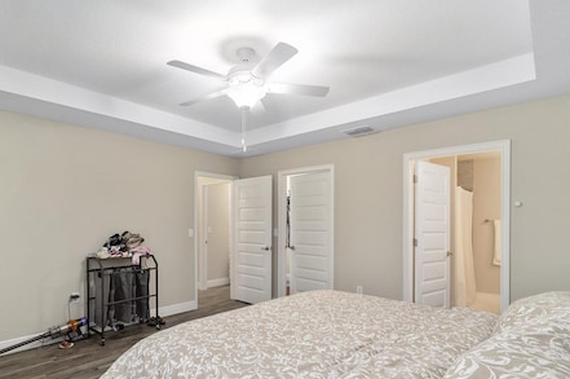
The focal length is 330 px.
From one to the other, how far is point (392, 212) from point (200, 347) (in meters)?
3.16

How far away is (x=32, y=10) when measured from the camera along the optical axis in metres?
1.99

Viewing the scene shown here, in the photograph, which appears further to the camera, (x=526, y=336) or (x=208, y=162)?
(x=208, y=162)

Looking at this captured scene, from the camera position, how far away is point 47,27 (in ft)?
7.07

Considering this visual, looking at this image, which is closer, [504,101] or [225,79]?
[225,79]

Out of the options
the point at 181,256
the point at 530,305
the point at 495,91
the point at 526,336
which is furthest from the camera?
the point at 181,256

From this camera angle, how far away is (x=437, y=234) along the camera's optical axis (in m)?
4.32

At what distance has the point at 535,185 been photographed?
11.1 feet

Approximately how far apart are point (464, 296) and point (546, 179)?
7.75ft

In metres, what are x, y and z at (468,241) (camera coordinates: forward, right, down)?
(5.68, 2.83, 0.86)

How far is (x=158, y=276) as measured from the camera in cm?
431

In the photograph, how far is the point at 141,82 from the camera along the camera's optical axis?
3.06 meters

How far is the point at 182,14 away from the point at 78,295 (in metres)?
3.16

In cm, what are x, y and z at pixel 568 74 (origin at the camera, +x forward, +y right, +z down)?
(288, 204, -82)

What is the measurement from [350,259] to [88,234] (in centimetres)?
327

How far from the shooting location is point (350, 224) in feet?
14.6

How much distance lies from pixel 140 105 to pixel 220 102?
898 millimetres

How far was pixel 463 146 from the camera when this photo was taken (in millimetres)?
3771

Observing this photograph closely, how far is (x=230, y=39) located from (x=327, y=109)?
6.06 ft

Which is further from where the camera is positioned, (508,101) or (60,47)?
(508,101)

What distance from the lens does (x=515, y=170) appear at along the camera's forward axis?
347cm

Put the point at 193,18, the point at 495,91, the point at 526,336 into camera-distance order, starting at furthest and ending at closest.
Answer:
the point at 495,91 > the point at 193,18 > the point at 526,336

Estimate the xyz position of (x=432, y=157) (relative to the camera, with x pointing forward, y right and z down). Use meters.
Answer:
(3.97, 1.56, -0.32)
